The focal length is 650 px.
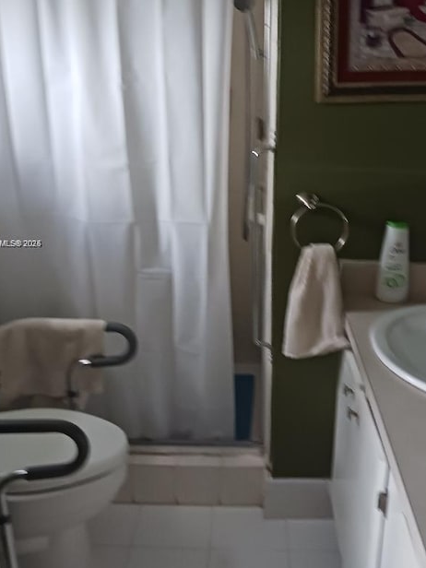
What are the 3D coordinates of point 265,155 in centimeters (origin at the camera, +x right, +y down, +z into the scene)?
(15, -38, 189)

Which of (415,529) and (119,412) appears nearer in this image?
(415,529)

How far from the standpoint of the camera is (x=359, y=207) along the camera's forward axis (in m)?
1.78

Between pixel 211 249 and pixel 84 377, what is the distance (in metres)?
0.56

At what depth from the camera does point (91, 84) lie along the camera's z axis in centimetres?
188

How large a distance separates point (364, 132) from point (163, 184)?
632mm

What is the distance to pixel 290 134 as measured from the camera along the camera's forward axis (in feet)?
5.65

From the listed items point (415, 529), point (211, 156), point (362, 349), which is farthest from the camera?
point (211, 156)

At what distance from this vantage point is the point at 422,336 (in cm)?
158

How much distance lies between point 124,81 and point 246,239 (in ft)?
2.29

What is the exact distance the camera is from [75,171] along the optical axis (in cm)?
199

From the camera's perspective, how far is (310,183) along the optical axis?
1.77m

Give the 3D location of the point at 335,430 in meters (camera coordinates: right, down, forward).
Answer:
(0.37, 0.44, 2.02)

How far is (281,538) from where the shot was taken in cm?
208

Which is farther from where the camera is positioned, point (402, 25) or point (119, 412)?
point (119, 412)

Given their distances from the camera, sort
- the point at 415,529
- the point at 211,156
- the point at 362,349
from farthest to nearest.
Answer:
the point at 211,156 > the point at 362,349 > the point at 415,529

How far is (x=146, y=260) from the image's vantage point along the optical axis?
210 centimetres

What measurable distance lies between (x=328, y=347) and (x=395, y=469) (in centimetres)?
68

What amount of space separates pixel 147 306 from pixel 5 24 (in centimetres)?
95

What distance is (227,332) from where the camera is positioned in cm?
216

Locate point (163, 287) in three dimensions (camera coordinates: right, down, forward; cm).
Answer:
(-16, 1, 213)

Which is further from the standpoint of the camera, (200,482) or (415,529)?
(200,482)

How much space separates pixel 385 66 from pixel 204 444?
1.35 m
